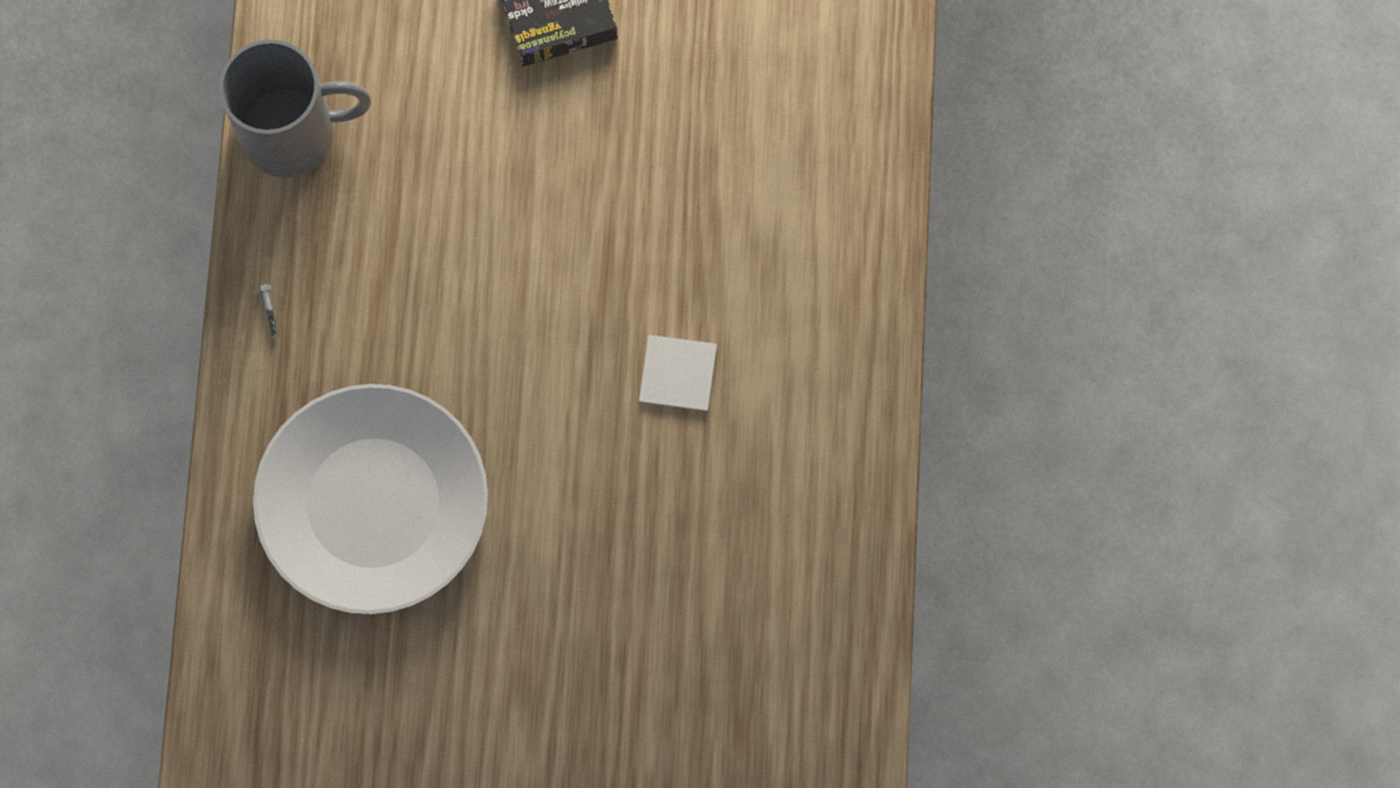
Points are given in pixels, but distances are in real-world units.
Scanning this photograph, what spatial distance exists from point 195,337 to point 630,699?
0.976 m

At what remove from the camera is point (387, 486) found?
7.788 ft

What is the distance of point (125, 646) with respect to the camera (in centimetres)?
305.5

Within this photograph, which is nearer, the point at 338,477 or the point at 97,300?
the point at 338,477

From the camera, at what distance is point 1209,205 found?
317.6 cm

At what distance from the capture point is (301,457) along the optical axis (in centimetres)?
237.2

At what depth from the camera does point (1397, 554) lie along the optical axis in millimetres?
3089

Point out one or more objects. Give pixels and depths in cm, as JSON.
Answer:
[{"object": "bolt", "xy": [269, 308], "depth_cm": 240.4}, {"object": "mug", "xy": [277, 101], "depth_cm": 244.9}]

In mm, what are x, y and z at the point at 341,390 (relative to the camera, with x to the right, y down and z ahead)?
(-289, -3, 2371)

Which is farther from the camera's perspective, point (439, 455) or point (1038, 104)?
point (1038, 104)

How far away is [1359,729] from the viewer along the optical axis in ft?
9.992

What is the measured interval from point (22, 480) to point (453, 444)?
2.924 feet

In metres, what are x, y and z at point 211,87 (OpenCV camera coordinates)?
(-0.531, -0.333, 3.198)

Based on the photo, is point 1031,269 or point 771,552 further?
point 1031,269

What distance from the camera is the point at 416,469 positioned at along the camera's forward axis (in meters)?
2.377

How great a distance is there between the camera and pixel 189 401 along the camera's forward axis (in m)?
3.116

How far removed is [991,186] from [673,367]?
875mm

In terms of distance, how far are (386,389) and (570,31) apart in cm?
33.8
